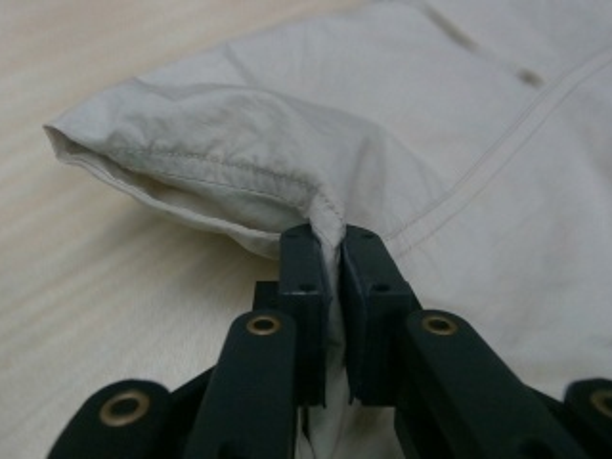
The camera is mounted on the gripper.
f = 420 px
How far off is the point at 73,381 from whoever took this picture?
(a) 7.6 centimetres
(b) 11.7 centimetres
b

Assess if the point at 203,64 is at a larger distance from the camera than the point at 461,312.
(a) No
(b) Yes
b

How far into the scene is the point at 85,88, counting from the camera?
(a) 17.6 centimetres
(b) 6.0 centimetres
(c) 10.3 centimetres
a

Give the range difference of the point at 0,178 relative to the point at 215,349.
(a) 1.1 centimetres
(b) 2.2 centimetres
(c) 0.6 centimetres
b

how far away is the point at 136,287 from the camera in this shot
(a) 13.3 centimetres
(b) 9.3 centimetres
a

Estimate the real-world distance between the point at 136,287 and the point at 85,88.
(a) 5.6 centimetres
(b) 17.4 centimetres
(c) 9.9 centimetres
c

